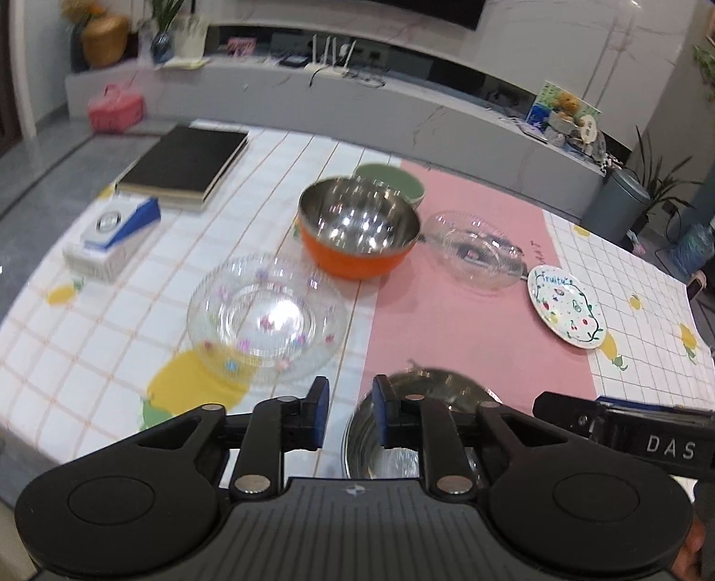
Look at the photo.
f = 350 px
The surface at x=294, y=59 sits 134.8 cm from the camera.
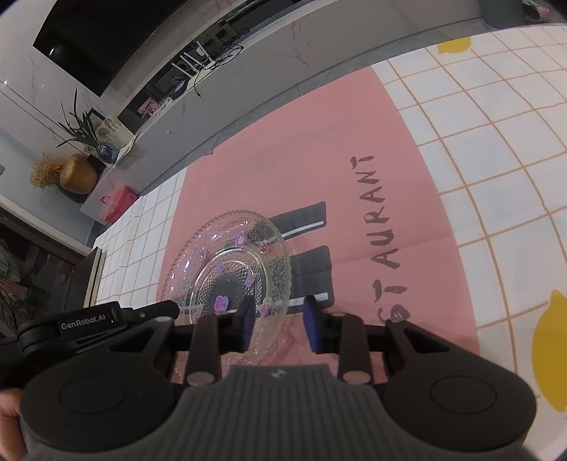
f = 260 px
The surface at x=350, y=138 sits 21.1 cm from the camera.
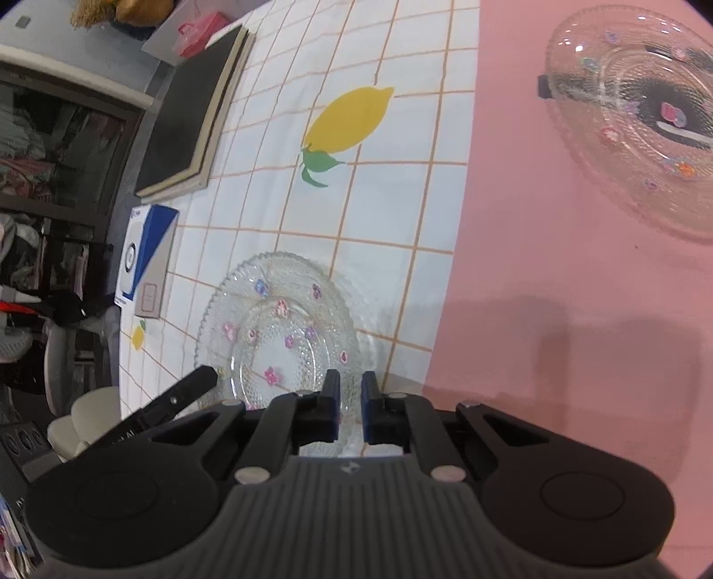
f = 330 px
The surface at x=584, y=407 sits 11.4 cm from the camera.
